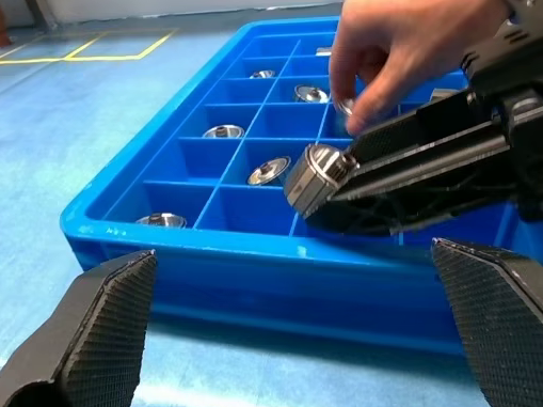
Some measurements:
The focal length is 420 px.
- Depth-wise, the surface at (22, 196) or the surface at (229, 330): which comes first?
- Closer: the surface at (229, 330)
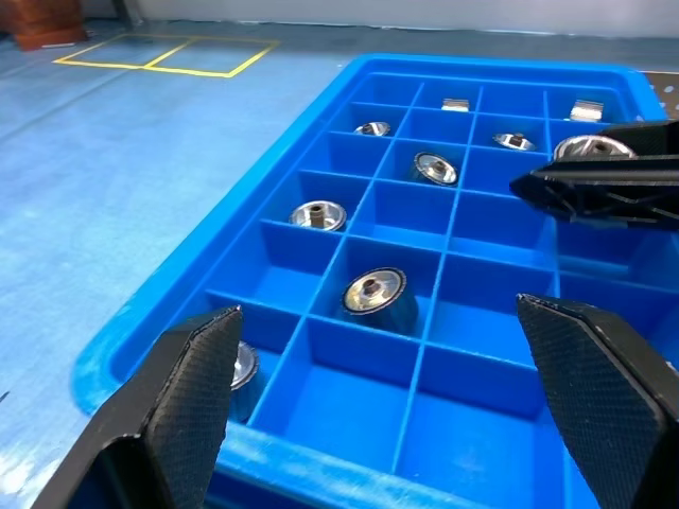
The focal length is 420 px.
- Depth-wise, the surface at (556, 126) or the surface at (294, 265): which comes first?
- Closer: the surface at (294, 265)
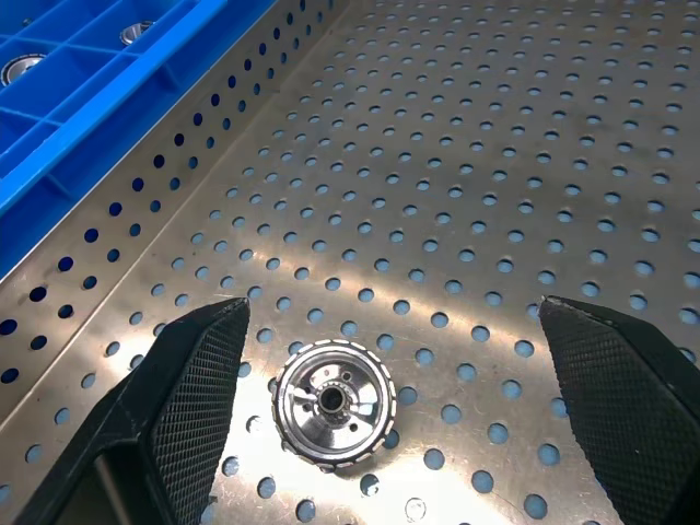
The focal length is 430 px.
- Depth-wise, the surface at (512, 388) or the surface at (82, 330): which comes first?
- Closer: the surface at (512, 388)
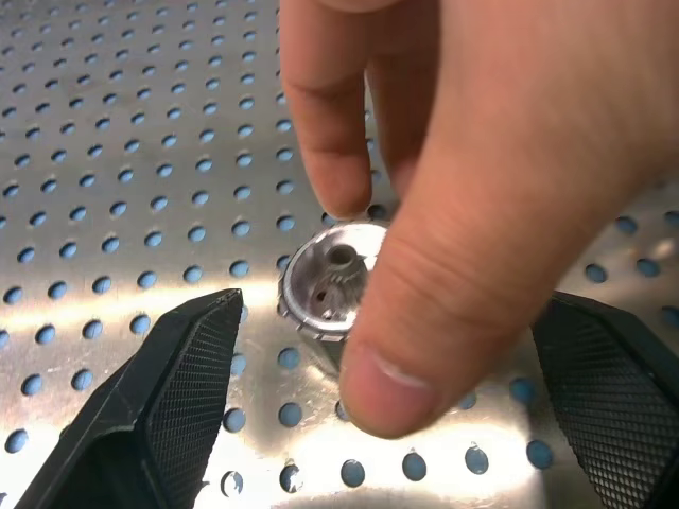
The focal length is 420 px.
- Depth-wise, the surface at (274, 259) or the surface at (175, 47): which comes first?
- Closer: the surface at (274, 259)
